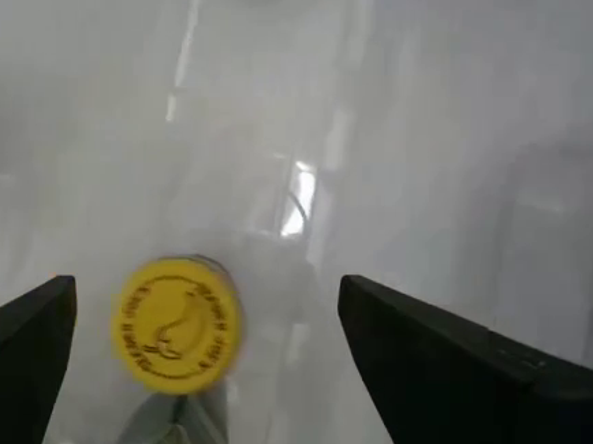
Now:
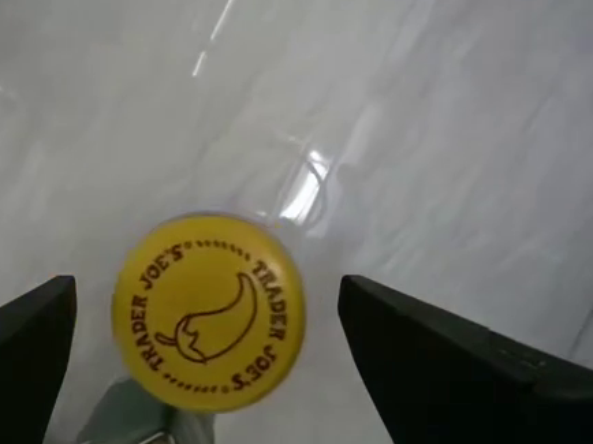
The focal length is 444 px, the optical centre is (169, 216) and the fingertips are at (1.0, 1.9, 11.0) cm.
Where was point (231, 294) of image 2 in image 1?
[185, 307]
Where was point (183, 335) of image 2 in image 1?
[161, 343]
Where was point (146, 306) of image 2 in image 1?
[133, 329]
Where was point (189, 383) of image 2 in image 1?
[170, 374]
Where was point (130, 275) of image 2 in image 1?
[117, 311]
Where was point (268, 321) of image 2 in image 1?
[212, 320]
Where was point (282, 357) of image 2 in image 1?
[228, 342]
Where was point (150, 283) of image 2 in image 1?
[132, 313]
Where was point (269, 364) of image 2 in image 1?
[220, 348]
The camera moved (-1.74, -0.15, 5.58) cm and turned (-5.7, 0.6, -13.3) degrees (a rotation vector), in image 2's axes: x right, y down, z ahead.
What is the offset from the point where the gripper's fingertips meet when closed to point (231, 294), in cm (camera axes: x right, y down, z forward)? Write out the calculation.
Match in image 1: (185, 307)
Lens distortion: small
Corrected for the turn = (185, 307) rotated by (5.7, -0.6, 13.3) degrees = (164, 263)
Shift in x = 164 - 231 = -67 px
Pixels from centre = 164 - 169 = -5 px
Depth = (focal length × move right - pixels from centre × move ahead) / shift = (444 × (-1.74) - (-5) × 5.58) / (-67) = (-772.56 - (-27.9)) / (-67) = -744.66 / (-67) = 11.1 cm
Right of the camera = (x - centre x) × depth / focal length = (231 - 169) × 11.1 / 444 = 1.5 cm
Down from the camera = (y - centre y) × depth / focal length = (294 - 216) × 11.1 / 444 = 1.9 cm
From the fingertips = (right, down, depth) - fingertips = (1.5, 1.9, 11.1) - (1.0, 1.9, 11.0) = (0.5, 0.0, 0.1) cm
Between the fingers? yes
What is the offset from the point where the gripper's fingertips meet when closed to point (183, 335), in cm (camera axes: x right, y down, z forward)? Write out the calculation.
Match in image 1: (161, 343)
Lens distortion: small
Corrected for the turn = (161, 343) rotated by (5.7, -0.6, 13.3) degrees = (133, 291)
Shift in x = 133 - 183 = -50 px
Pixels from centre = 133 - 169 = -36 px
Depth = (focal length × move right - pixels from centre × move ahead) / shift = (444 × (-1.74) - (-36) × 5.58) / (-50) = (-772.56 - (-200.88)) / (-50) = -571.68 / (-50) = 11.4 cm
Right of the camera = (x - centre x) × depth / focal length = (183 - 169) × 11.4 / 444 = 0.4 cm
Down from the camera = (y - centre y) × depth / focal length = (335 - 216) × 11.4 / 444 = 3.1 cm
From the fingertips = (right, down, depth) - fingertips = (0.4, 3.1, 11.4) - (1.0, 1.9, 11.0) = (-0.6, 1.2, 0.4) cm
Between the fingers? maybe
